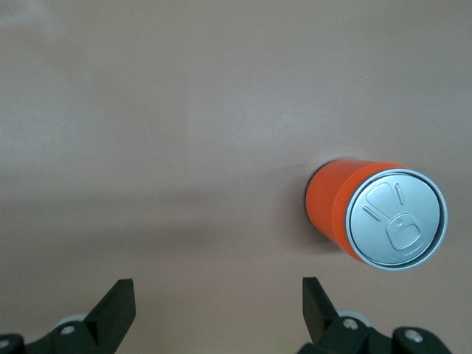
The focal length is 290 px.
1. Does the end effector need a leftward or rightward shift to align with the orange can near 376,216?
Right.
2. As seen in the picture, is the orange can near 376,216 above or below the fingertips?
Above.
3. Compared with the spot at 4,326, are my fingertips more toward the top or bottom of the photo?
Top.
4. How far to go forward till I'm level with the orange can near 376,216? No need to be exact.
About 28 centimeters.
